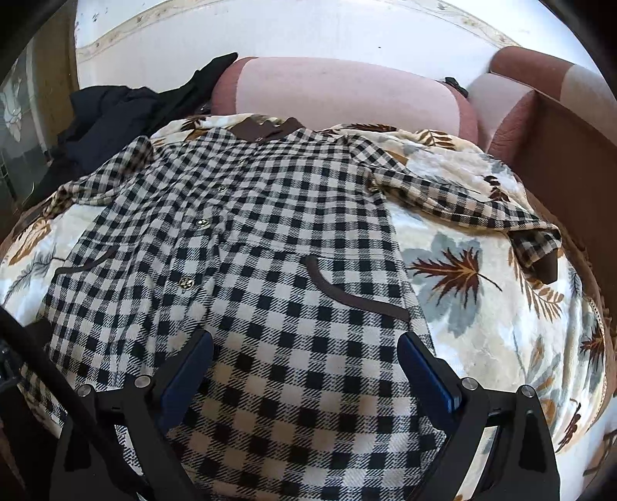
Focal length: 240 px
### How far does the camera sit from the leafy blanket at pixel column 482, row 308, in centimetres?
21.8 cm.

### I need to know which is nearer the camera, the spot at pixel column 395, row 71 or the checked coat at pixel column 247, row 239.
The checked coat at pixel column 247, row 239.

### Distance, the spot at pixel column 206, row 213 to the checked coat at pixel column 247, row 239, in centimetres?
7.2 cm.

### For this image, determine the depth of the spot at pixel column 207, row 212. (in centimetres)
27.1 cm.

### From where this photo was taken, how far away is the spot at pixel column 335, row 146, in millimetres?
396 mm.

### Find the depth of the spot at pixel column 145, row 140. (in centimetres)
32.0 cm.

